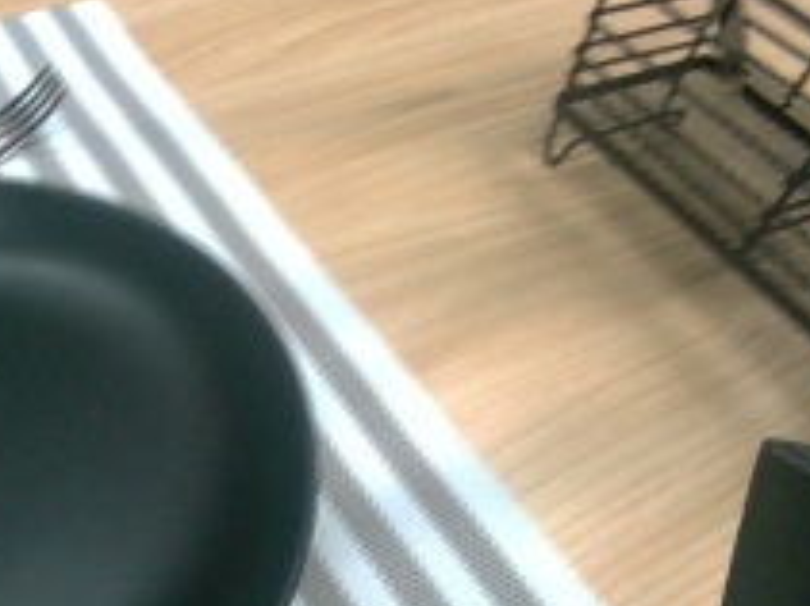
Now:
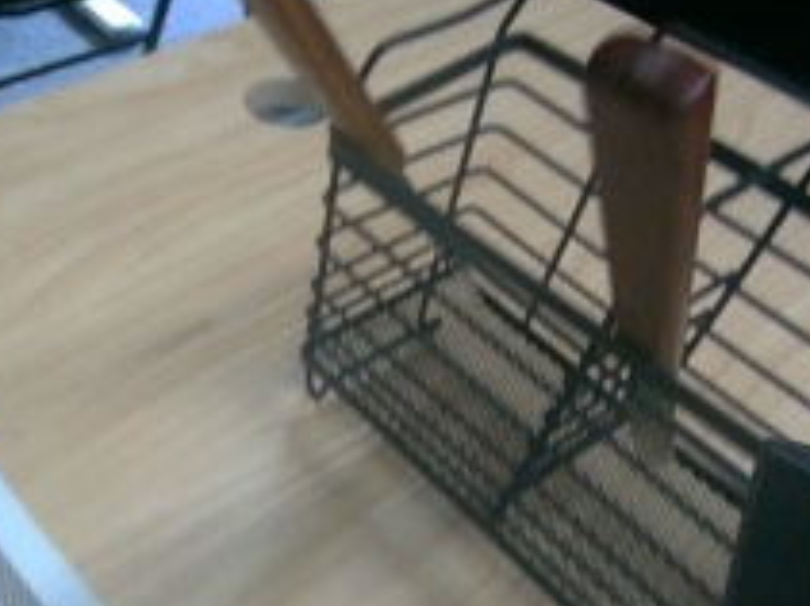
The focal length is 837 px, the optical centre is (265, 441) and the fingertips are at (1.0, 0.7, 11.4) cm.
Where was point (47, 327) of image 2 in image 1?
[296, 75]
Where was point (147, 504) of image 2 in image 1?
[386, 221]
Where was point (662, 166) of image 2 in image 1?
out of view
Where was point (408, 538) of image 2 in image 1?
[639, 287]
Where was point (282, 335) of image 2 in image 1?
[521, 112]
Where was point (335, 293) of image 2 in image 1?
[603, 62]
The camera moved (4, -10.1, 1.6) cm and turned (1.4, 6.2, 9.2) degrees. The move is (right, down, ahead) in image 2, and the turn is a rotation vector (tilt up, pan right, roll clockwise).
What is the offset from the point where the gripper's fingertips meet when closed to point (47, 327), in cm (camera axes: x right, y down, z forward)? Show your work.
In image 1: (296, 75)
Lens distortion: small
Without the rotation = (296, 75) rotated by (-1.4, -6.2, -9.2) degrees = (149, 104)
Parallax in y = 104 − 327 = -223 px
Pixels from centre = 104 − 441 = -337 px
Depth = (focal length × move down − pixels from centre × move ahead) / parallax = (837 × (-10.1) − (-337) × 1.6) / (-223) = (-8453.7 − (-539.2)) / (-223) = -7914.5 / (-223) = 35.5 cm
Right of the camera = (x − centre x) × depth / focal length = (47 − 265) × 35.5 / 837 = -9.2 cm
Down from the camera = (y − centre y) × depth / focal length = (327 − 441) × 35.5 / 837 = -4.8 cm
From the fingertips = (right, down, depth) − fingertips = (-9.2, -4.8, 35.5) − (1.0, 0.7, 11.4) = (-10.2, -5.5, 24.1) cm
Would closing now pinch that exact spot? no
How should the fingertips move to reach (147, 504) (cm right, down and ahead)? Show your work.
In image 1: (386, 221)
Lens distortion: small
Without the rotation = (386, 221) rotated by (-1.4, -6.2, -9.2) degrees = (260, 235)
Parallax in y = 235 − 504 = -269 px
Pixels from centre = 235 − 441 = -206 px
Depth = (focal length × move down − pixels from centre × move ahead) / parallax = (837 × (-10.1) − (-206) × 1.6) / (-269) = (-8453.7 − (-329.6)) / (-269) = -8124.1 / (-269) = 30.2 cm
Right of the camera = (x − centre x) × depth / focal length = (147 − 265) × 30.2 / 837 = -4.3 cm
Down from the camera = (y − centre y) × depth / focal length = (504 − 441) × 30.2 / 837 = 2.3 cm
From the fingertips = (right, down, depth) − fingertips = (-4.3, 2.3, 30.2) − (1.0, 0.7, 11.4) = (-5.3, 1.6, 18.8) cm
Would closing now pinch that exact spot? no
